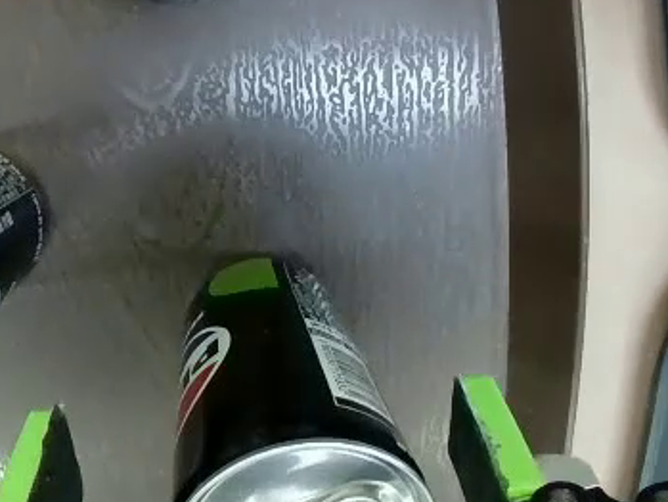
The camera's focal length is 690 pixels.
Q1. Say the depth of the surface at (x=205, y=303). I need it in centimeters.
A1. approximately 21.0cm

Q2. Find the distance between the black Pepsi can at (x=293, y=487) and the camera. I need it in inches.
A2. approximately 4.7in

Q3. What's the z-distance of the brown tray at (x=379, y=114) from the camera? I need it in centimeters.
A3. approximately 22.3cm

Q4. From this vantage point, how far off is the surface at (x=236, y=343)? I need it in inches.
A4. approximately 6.4in

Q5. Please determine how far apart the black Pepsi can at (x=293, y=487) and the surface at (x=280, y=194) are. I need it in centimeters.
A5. approximately 12.2cm

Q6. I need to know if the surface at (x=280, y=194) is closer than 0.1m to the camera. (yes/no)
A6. no

